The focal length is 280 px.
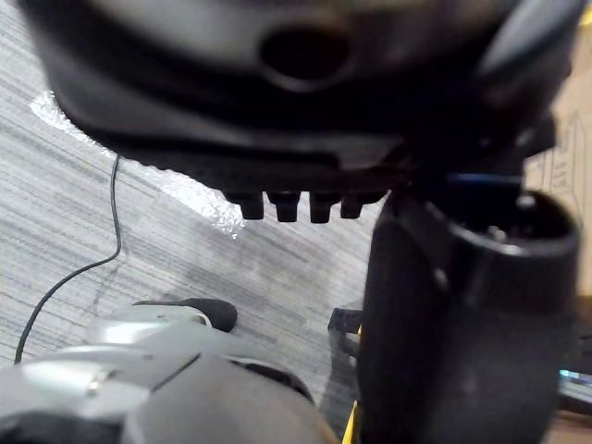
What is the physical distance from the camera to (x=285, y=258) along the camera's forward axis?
2.242 ft

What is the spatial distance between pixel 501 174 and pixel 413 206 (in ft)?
0.062

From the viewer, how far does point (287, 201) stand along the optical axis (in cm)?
12.2

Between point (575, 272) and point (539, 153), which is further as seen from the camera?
point (539, 153)

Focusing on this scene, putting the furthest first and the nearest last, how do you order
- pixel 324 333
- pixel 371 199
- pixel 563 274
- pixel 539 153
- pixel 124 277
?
pixel 324 333 → pixel 124 277 → pixel 371 199 → pixel 539 153 → pixel 563 274

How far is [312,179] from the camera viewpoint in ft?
0.223

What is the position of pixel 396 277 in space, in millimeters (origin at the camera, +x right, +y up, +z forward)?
(19, -9, 61)

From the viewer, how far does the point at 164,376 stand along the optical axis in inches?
5.49

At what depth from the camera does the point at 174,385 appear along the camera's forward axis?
13.0 cm

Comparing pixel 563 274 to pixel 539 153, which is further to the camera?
pixel 539 153

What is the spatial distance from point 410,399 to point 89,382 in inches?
5.54

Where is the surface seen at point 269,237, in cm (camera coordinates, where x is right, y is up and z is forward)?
(-9.5, -0.1, 67.2)

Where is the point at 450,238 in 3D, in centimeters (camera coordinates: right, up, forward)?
(2.6, 0.0, 5.1)

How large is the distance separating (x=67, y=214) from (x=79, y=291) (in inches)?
5.77

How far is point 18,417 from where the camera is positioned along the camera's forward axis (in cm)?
10.1

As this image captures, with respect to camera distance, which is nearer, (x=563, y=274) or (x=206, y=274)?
(x=563, y=274)

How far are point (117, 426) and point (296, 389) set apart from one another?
11.1 centimetres

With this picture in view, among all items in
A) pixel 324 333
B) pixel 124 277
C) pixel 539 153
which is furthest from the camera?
pixel 324 333

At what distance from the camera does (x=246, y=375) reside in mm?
163

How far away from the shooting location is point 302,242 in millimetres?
709

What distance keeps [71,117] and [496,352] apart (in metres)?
0.086

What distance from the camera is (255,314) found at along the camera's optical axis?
63.5cm

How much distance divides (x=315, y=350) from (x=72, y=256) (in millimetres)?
545
